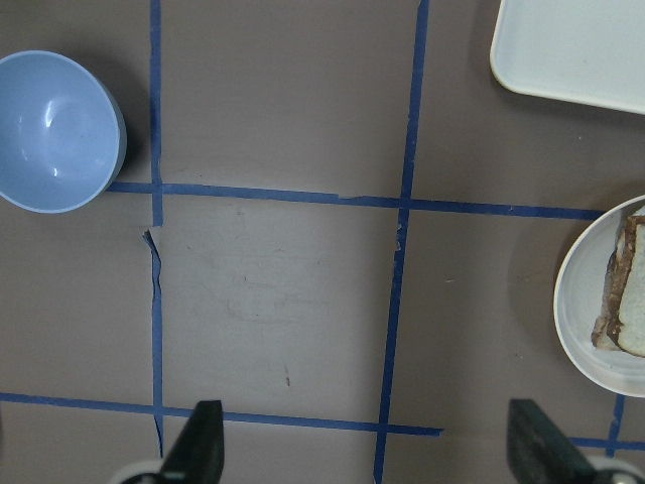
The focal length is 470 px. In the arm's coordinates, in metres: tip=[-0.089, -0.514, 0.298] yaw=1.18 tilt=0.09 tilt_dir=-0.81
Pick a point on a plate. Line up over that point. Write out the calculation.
Plate: pixel (617, 370)
Where the gripper would land: (349, 243)
Gap right in the image ≈ 0.268 m
Gap up in the image ≈ -0.128 m
Image right, in the arm's axes = (cos(yaw), sin(yaw)) = (cos(1.18), sin(1.18)) = (0.381, 0.925)
Image up, in the arm's axes = (-sin(yaw), cos(yaw)) = (-0.925, 0.381)
Move = gap right · image right + gap up · image up = 0.268 · (0.381, 0.925) + (-0.128) · (-0.925, 0.381) = (0.221, 0.199) m
Goal = tip + move = (-0.089, -0.514) + (0.221, 0.199) = (0.132, -0.315) m
Length of the move = √(0.221² + 0.199²) = 0.297 m
Lined up before moving (within 0.02 m)? 0.297 ≥ 0.02, so no
